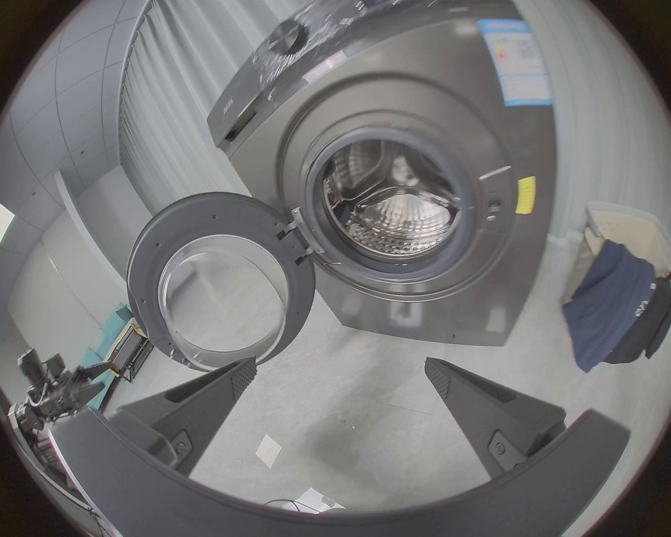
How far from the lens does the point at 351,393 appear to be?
1.752ft

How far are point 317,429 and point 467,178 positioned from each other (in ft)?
2.454

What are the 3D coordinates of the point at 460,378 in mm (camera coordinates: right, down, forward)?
(58, 51, 66)

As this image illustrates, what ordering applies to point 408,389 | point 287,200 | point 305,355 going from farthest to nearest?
point 305,355
point 408,389
point 287,200

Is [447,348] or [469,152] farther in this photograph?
[447,348]

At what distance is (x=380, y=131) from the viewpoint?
21.5 cm

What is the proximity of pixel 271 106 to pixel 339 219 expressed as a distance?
0.971ft

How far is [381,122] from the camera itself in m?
0.207

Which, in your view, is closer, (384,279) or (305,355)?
(384,279)

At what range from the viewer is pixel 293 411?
0.552 m

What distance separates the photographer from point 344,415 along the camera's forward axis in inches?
19.03

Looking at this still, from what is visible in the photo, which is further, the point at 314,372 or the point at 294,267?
the point at 314,372

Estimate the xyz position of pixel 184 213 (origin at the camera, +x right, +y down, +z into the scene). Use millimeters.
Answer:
(-284, -103, 272)

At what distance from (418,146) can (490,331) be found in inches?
18.74

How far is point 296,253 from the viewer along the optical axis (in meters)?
0.416

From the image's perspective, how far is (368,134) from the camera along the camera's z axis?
22.4 cm

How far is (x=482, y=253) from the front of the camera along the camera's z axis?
0.265m

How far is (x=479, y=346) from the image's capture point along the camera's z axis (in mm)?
450

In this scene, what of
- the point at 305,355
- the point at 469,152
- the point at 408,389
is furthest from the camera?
the point at 305,355

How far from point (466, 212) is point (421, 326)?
0.365m

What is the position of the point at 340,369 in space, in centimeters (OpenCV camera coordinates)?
(1.7, 37.3, 62.2)

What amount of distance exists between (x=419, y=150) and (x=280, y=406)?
859mm

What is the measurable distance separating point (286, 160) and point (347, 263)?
268 mm
